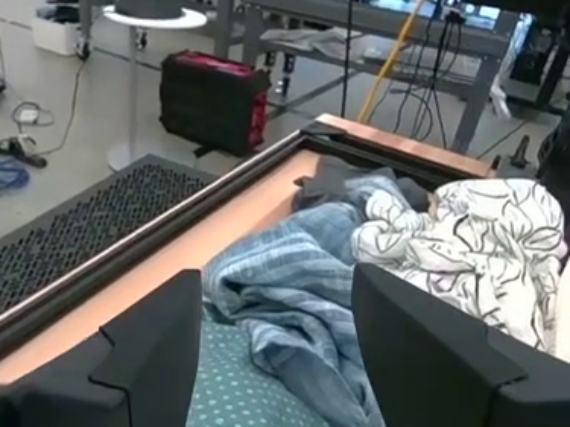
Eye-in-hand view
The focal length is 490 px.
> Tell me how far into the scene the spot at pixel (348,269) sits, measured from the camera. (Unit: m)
0.376 metres
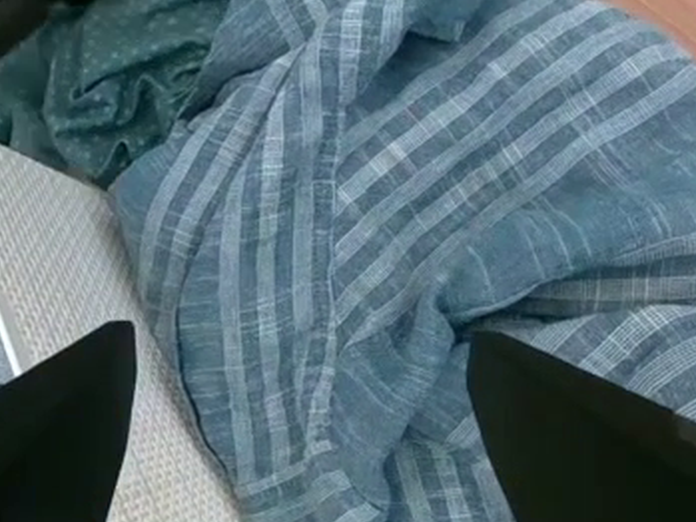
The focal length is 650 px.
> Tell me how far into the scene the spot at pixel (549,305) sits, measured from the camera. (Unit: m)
0.270 metres
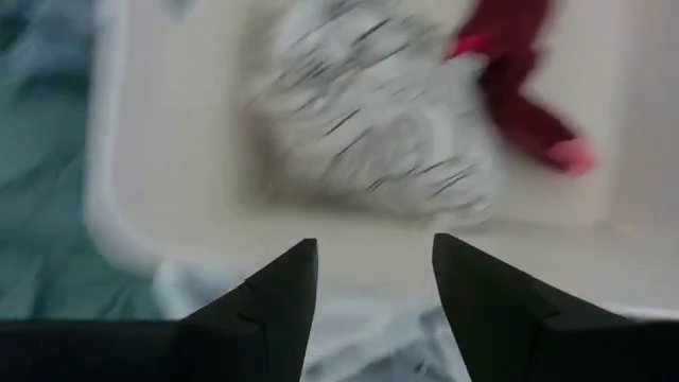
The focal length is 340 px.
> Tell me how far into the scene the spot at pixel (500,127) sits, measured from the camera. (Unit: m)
0.305 metres
